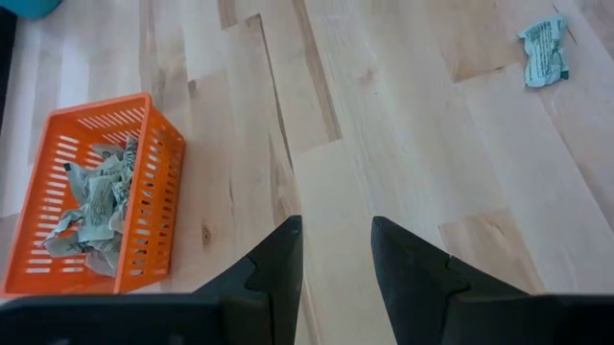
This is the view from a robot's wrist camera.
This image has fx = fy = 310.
| the bin at x=144, y=182 side-to-side offset from the fingertips | Left by 131 mm. |
| jaw tips to the bin at x=144, y=182 forward along the approach axis | 113 mm. |
